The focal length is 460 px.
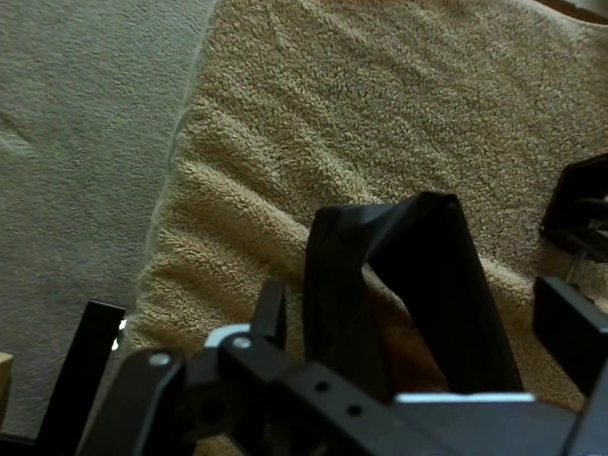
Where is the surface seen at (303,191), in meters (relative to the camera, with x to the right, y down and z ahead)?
(0.000, -0.026, 0.338)

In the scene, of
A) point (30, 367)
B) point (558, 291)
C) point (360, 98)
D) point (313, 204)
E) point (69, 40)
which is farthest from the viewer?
point (69, 40)

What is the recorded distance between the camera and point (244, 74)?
340 millimetres

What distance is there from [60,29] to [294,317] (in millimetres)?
1107

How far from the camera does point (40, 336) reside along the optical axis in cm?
103.6

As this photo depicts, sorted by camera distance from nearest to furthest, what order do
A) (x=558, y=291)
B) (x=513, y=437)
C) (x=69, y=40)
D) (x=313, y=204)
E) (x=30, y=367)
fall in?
(x=513, y=437) → (x=558, y=291) → (x=313, y=204) → (x=30, y=367) → (x=69, y=40)

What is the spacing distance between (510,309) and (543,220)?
0.270ft

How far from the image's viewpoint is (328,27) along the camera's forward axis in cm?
36.1

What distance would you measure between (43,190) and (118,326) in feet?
1.180

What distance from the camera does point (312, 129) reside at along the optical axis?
34.7 centimetres

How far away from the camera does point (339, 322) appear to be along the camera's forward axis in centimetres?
26.6

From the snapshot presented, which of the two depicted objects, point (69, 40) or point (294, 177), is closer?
point (294, 177)

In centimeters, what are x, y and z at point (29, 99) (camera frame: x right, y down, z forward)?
(-61.9, -29.2, 108.3)

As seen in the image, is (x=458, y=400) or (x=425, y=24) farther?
(x=425, y=24)

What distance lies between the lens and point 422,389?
337 mm

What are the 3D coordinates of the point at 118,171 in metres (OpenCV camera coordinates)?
(-0.430, -0.131, 1.105)

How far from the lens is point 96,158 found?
109.9 cm

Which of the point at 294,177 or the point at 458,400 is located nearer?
the point at 458,400

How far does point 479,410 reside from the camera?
92 mm

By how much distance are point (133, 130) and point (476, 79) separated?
92.4 cm

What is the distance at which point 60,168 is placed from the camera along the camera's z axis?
1.080 meters

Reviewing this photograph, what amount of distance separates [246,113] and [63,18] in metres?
1.026

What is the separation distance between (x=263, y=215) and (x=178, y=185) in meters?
0.060
